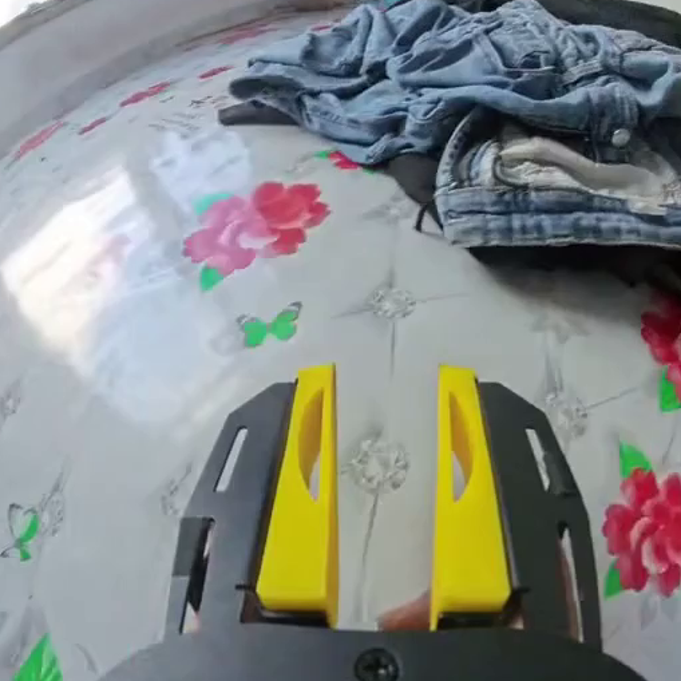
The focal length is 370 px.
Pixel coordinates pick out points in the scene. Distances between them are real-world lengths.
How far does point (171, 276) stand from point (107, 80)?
170.3 cm

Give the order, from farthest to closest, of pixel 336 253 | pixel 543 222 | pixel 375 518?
pixel 336 253 → pixel 543 222 → pixel 375 518

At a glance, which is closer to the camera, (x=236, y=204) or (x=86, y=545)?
(x=86, y=545)

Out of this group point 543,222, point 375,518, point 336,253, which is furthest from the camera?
point 336,253

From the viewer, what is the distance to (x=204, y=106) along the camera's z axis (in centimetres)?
83.3

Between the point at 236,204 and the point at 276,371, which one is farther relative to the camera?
the point at 236,204

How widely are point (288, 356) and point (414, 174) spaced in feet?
0.925

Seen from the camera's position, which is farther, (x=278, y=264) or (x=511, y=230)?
(x=278, y=264)

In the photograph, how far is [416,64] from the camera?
0.460 m

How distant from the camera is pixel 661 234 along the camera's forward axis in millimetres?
273

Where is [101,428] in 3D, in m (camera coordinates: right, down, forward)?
(-0.242, 0.083, 0.329)

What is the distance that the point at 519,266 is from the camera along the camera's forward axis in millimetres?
389

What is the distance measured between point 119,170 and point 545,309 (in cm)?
82.1

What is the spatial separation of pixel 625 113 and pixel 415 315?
33.4cm

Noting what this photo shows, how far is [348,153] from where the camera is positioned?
21.85 inches

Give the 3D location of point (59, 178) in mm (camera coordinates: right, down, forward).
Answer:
(-702, -421, 753)

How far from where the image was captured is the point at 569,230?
1.019 feet

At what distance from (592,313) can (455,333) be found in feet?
0.522

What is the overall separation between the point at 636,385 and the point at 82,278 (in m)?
0.700

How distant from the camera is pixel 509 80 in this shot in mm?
366

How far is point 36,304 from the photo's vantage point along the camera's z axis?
0.467 metres

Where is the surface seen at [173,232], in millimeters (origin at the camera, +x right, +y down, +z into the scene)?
(-237, -157, 501)

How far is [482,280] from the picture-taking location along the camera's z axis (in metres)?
0.382
